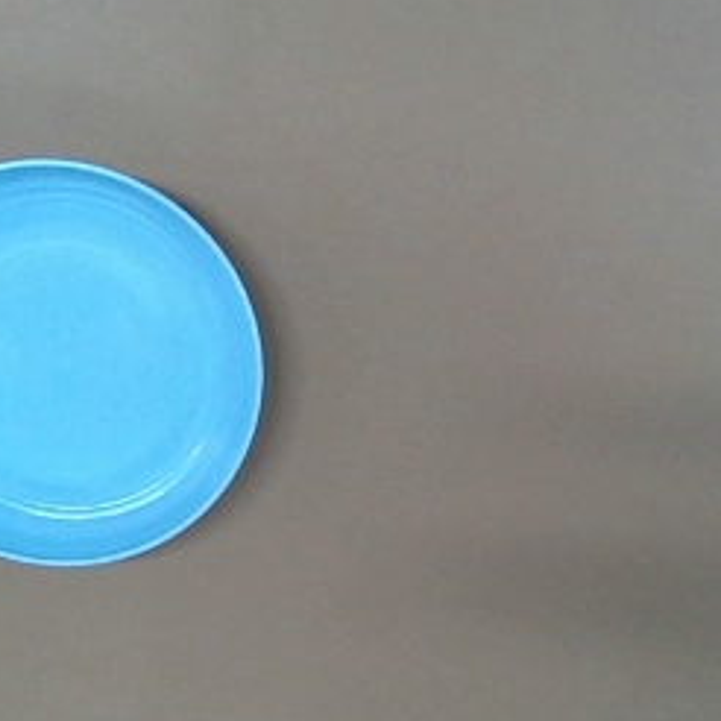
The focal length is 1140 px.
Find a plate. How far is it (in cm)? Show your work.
Location: (51, 332)
Endpoints: (55, 162), (55, 564)
Apparent size = 564 - 162 = 402 px
Actual size ≈ 19.6 cm
Distance from the camera = focal length · actual size / apparent size = 1140 · 19.6 / 402 = 55.6 cm
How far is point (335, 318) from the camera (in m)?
0.550
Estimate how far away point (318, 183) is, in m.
0.536
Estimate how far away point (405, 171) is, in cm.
53.4
